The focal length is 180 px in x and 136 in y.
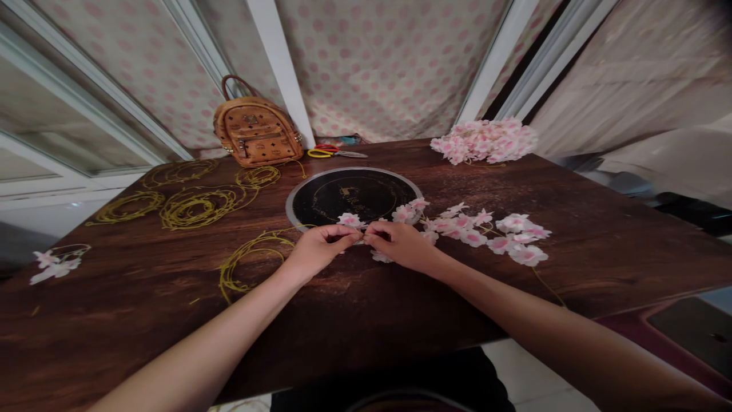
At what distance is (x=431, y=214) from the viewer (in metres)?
0.37

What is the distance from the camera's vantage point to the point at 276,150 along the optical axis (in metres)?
0.50

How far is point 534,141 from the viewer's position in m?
0.49

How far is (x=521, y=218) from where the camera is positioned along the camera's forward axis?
309 mm

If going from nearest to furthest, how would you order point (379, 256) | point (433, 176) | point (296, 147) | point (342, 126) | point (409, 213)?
point (379, 256) < point (409, 213) < point (433, 176) < point (296, 147) < point (342, 126)

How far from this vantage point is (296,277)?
0.716 ft

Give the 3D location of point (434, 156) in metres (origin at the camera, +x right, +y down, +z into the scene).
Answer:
(0.244, -0.199, 0.565)

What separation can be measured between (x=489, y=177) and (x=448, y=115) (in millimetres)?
473

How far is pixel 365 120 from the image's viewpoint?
2.293 feet

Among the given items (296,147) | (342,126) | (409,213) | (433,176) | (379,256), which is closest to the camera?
(379,256)

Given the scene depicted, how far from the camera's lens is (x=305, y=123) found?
55.9 cm

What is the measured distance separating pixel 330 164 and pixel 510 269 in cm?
51.1

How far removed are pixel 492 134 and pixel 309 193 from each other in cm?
52.4

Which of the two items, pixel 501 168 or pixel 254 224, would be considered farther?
pixel 501 168

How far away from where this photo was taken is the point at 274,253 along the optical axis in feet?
1.04

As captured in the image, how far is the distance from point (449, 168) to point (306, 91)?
56.5cm

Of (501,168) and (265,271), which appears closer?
(265,271)

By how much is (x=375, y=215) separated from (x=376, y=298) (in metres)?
0.19

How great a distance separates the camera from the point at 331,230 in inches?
11.26

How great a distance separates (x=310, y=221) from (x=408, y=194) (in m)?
0.24

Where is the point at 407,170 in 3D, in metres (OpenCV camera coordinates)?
(0.142, -0.123, 0.504)

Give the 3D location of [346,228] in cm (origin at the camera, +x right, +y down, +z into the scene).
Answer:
(-1.9, 5.5, 29.4)

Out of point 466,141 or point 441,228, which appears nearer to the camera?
point 441,228
